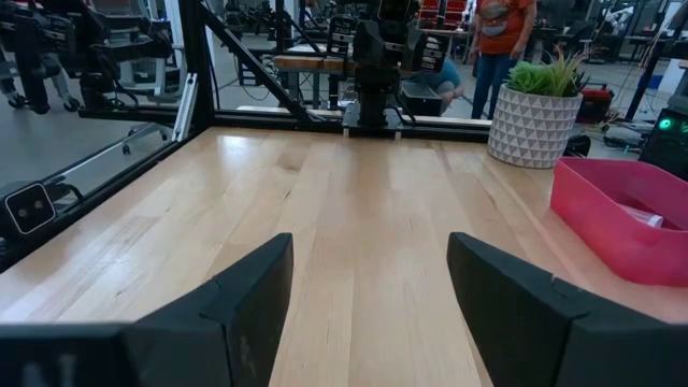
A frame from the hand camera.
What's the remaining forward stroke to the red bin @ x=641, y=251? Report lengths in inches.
7.7in
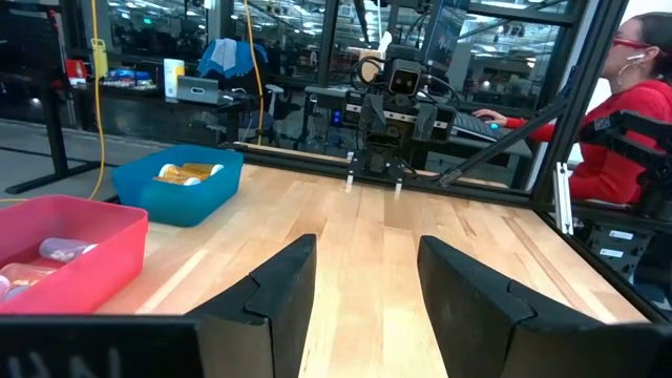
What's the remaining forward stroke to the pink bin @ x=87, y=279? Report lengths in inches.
6.0in
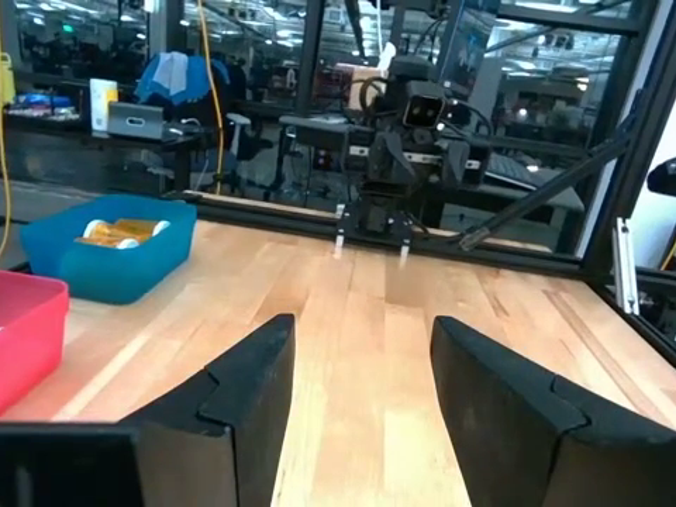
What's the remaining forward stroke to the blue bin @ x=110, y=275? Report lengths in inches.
13.5in
